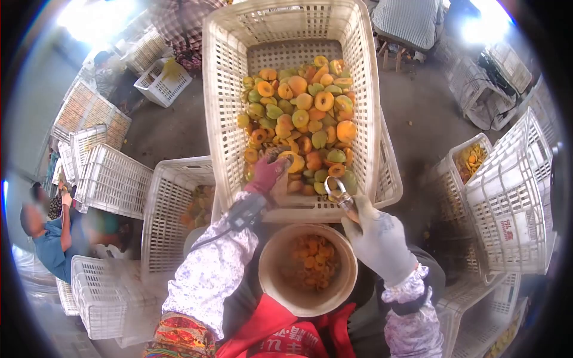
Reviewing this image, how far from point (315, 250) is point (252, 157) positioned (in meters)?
0.38

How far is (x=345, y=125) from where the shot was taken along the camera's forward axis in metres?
0.42

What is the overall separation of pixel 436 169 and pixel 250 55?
0.77 m

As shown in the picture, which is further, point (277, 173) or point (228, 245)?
point (277, 173)

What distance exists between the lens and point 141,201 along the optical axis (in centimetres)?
75.2

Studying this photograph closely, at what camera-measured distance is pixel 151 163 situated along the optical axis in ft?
3.33

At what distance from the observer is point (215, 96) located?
0.34m

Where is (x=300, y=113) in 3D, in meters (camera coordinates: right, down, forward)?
(0.040, -0.193, 0.442)

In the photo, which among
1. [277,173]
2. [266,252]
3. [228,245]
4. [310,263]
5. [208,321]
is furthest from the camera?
[310,263]

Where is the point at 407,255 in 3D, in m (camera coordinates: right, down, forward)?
(0.161, 0.089, 0.192)

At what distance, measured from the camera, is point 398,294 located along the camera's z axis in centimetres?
17.6

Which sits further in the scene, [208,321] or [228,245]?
[228,245]

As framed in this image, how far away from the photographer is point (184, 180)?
2.478 feet

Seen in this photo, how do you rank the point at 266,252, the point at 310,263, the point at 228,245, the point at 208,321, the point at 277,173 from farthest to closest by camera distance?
1. the point at 310,263
2. the point at 266,252
3. the point at 277,173
4. the point at 228,245
5. the point at 208,321

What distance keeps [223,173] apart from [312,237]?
0.38 meters

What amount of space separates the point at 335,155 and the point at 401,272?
35.2 centimetres

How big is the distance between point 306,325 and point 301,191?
13.72 inches

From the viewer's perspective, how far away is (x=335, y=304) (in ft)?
1.38

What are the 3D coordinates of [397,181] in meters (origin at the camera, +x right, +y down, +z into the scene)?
(0.299, -0.021, 0.424)

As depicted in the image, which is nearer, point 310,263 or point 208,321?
point 208,321

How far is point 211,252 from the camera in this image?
0.885ft

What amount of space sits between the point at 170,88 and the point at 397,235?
1563mm

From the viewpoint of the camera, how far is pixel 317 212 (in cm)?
60.7
